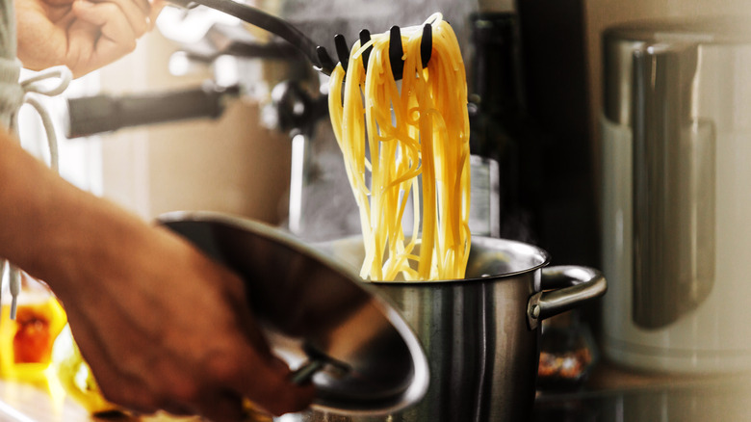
Does the cooked pasta fit in 5 cm of space side to side?
1: Yes
2: No
Answer: 2
How far from the camera would you say the pasta tong at pixel [392, 48] is?
1: 46.5 cm
2: 87.7 cm
Answer: 2
between the pot handle at pixel [563, 291] and the black handle at pixel [144, 109] which is further from camera
1: the black handle
2: the pot handle
Answer: 1
how long is the cooked pasta
1: 14.2 cm
2: 10.0 cm
3: 29.1 cm
4: 20.4 cm
Answer: 4
Need the lid at pixel [317, 314]'s length.
1: 12.2 cm
2: 7.4 cm
3: 4.5 cm
4: 20.0 cm
Answer: 4
To grasp the black handle at pixel [144, 109], what opening width is needed?
1: 1.5 cm
2: 2.9 cm
3: 11.0 cm
4: 5.6 cm
Answer: 2
I need the actual distance from the black handle at pixel [144, 109] to the cooked pasta at pixel [407, 154], not the on-screen one.
1: 18.1 cm
2: 39.3 cm
Answer: 2
